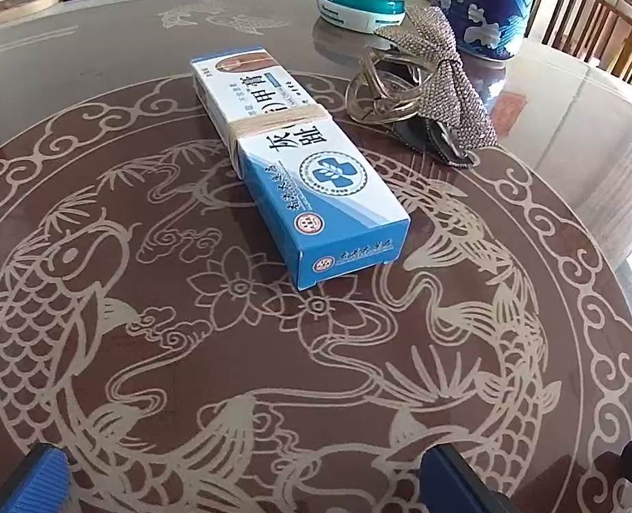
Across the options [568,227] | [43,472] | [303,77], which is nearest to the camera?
[43,472]

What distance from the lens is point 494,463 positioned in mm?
119

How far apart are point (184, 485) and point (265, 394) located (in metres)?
0.037

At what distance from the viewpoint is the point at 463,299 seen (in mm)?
158

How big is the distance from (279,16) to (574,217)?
0.268 metres

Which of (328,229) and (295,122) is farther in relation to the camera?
(295,122)

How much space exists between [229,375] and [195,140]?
12.0cm

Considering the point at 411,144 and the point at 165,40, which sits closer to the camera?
the point at 411,144

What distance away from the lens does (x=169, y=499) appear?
3.82 inches

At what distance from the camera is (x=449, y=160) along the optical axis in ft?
0.677

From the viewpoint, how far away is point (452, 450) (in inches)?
4.01

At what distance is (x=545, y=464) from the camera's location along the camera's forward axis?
0.399ft

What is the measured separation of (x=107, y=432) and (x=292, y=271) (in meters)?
0.079

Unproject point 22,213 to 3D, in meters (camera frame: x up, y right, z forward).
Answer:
(0.024, -0.126, 0.151)

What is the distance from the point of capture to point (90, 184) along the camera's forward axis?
16.6 cm

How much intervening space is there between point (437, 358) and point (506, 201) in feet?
0.351

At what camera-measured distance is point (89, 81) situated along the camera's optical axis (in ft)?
0.733

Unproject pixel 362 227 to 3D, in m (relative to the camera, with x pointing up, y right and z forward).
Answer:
(0.009, 0.015, 0.133)

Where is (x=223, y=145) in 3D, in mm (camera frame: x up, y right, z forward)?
(54, -42, 192)

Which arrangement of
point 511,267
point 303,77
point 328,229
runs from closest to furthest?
1. point 328,229
2. point 511,267
3. point 303,77

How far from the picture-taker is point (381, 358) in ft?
0.447

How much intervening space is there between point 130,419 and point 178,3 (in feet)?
1.194

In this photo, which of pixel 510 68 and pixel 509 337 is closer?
pixel 509 337
